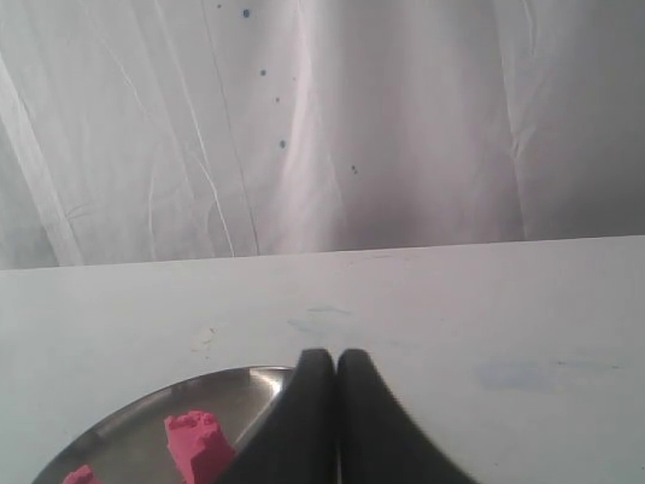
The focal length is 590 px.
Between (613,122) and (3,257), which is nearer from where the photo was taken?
(613,122)

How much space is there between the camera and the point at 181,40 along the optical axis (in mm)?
715

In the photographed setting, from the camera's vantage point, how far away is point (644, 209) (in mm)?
618

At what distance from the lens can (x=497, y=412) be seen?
0.369 metres

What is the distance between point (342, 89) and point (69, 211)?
1.526 feet

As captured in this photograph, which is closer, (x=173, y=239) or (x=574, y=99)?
(x=574, y=99)

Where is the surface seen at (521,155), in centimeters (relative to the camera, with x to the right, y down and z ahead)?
(21.2, -9.3, 63.5)

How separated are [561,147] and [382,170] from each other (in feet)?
0.634

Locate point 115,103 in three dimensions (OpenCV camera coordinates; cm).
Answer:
(-27.2, -18.2, 78.0)

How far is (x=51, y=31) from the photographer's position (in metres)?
0.766

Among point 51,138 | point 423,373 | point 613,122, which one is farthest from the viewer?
point 51,138

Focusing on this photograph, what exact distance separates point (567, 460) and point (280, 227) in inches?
20.00

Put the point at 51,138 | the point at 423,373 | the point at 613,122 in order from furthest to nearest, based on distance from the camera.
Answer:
1. the point at 51,138
2. the point at 613,122
3. the point at 423,373

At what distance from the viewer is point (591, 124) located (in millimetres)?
599

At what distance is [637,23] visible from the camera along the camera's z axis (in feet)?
1.796

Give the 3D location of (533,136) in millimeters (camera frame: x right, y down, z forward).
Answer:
(220, -110, 622)

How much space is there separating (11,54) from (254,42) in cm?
35.6

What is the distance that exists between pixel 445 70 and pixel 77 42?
468 millimetres

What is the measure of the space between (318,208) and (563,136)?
0.291 m

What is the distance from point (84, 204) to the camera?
0.866 metres

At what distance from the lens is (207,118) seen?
746 mm

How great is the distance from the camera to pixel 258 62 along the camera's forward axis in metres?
0.693

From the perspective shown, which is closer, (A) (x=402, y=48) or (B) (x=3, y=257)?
(A) (x=402, y=48)
